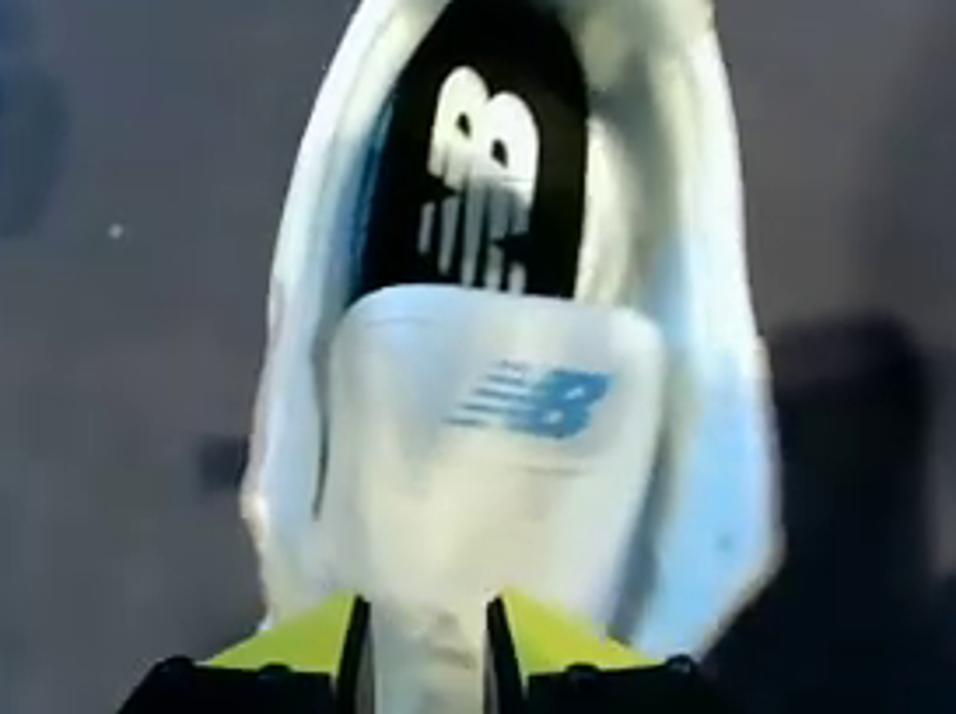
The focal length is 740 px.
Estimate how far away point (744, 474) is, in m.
0.11
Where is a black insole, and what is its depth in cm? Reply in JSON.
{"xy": [481, 162], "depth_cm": 17.5}
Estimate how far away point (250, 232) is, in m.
0.23
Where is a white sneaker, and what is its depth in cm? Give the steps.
Location: (513, 390)
Edge pixels: (254, 431), (766, 374)
Apparent size = √((766 − 254)² + (431 − 374)²) = 515 px
True size ≈ 8.9 cm
Depth = focal length × true size ÷ apparent size = 740 × 8.9 ÷ 515 = 12.8 cm
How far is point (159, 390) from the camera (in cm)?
22.7
